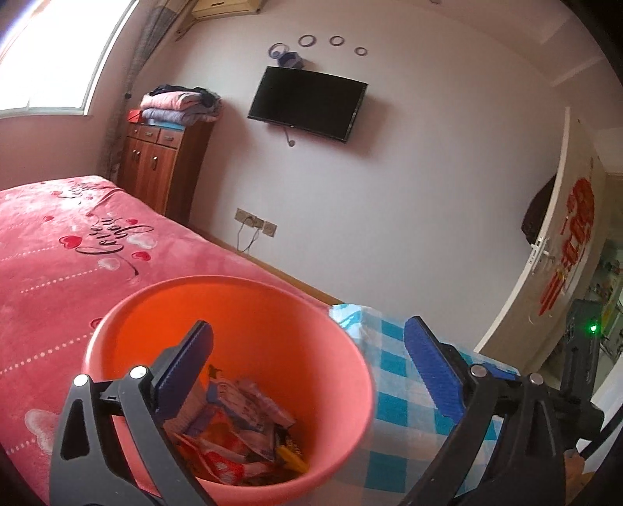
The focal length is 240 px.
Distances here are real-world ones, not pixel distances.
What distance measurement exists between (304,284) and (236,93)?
157.1 centimetres

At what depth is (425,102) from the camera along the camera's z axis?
1138mm

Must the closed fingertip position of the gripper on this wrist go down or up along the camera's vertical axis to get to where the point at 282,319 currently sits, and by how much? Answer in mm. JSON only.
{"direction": "down", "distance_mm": 36}

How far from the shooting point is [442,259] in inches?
53.24

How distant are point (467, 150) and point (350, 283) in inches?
46.55

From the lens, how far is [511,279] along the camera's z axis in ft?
3.946

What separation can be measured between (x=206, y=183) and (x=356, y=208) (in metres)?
1.194

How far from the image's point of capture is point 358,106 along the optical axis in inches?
47.12

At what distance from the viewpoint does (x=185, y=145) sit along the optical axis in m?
1.453

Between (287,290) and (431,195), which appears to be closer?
(287,290)

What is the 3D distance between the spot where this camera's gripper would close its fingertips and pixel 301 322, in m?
0.121

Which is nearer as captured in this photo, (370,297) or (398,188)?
(398,188)

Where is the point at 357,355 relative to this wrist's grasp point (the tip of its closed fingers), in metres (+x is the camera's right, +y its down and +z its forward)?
(0.043, 0.053, 0.061)

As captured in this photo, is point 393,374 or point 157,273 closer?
point 393,374

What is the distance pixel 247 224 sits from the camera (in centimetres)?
172.0

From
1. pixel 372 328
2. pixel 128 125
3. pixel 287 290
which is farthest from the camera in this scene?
pixel 128 125

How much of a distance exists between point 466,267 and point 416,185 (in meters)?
0.622

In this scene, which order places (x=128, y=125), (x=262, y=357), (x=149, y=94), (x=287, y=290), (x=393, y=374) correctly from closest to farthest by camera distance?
(x=262, y=357), (x=393, y=374), (x=287, y=290), (x=149, y=94), (x=128, y=125)

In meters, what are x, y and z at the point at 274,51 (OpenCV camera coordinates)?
(-0.254, -1.534, 1.308)

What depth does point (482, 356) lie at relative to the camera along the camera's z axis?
0.489 metres

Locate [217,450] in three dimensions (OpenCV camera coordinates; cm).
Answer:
(-8.4, 18.2, 15.4)

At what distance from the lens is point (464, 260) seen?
1303 millimetres

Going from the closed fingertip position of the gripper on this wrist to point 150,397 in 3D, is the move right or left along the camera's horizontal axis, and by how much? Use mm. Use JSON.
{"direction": "left", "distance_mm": 52}

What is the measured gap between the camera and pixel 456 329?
1.416m

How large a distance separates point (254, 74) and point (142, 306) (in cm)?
190.3

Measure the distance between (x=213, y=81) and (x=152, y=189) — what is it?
40.95 inches

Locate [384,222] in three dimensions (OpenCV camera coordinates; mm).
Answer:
(476, -200, 1418)
